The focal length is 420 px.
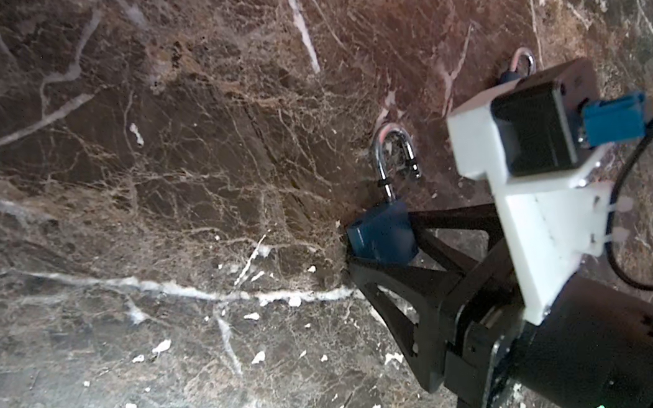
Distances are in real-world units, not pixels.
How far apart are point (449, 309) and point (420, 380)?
5.6 centimetres

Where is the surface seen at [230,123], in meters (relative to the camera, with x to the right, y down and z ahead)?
(-0.050, -0.038, 0.220)

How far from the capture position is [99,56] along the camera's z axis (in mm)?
186

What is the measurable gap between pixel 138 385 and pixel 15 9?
0.522 ft

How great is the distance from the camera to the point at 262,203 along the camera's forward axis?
0.230m

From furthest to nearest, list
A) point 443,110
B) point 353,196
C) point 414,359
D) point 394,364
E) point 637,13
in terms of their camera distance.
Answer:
1. point 637,13
2. point 443,110
3. point 394,364
4. point 353,196
5. point 414,359

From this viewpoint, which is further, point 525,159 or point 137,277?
point 137,277

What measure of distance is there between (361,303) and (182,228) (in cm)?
12.5

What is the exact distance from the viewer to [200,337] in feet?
0.686

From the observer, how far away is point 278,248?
0.235 metres

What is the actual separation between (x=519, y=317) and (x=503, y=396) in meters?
0.046

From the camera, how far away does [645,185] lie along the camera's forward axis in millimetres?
515

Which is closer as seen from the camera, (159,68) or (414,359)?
(159,68)

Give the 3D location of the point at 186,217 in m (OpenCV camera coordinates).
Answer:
(-0.070, 0.007, 0.206)

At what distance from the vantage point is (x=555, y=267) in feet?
0.601

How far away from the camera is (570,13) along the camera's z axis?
409mm

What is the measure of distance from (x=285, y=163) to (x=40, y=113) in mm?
117

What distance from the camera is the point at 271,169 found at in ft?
0.766

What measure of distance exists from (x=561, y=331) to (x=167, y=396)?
0.614ft

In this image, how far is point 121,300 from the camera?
188mm

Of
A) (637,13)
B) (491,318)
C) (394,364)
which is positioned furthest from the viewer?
(637,13)

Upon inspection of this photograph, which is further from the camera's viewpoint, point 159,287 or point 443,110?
point 443,110

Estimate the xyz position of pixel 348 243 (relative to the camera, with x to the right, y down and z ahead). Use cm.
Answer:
(1.3, 2.4, 26.4)
